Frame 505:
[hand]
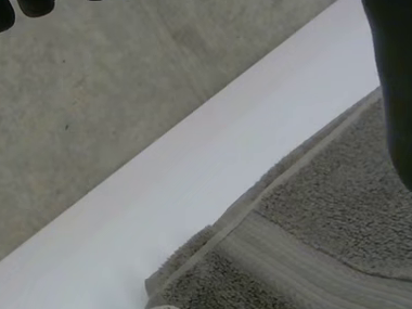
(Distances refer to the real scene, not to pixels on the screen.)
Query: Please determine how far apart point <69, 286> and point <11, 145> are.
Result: 25.4cm
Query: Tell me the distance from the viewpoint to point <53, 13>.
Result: 58.0cm
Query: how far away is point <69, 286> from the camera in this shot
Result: 42.6cm
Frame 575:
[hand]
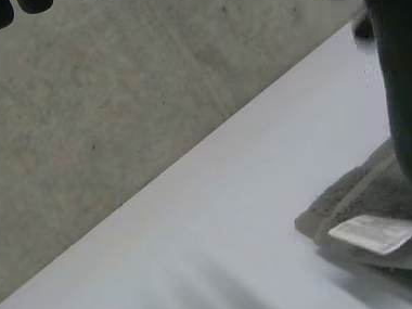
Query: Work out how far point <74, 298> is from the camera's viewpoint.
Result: 48.2cm
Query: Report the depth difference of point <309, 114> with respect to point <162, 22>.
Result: -10.7cm
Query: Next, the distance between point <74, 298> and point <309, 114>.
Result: 35.9cm
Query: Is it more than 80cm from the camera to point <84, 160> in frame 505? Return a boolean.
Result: false
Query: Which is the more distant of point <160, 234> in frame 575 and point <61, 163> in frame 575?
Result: point <61, 163> in frame 575
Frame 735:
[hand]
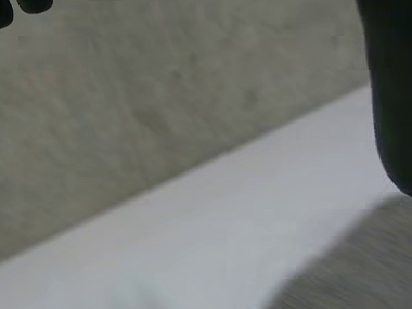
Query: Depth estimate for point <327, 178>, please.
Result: 52.6cm
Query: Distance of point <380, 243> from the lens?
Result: 38.1cm
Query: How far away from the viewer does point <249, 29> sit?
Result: 71.0cm
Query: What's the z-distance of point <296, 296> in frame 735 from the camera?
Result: 35.0cm
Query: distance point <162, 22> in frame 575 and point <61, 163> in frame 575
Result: 26.7cm
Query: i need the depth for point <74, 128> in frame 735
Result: 60.5cm
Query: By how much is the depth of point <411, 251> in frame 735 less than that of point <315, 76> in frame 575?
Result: 28.2cm
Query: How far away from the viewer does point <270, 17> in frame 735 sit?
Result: 72.4cm
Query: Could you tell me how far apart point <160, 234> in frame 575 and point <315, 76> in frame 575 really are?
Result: 33.3cm
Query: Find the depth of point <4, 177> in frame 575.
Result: 58.9cm
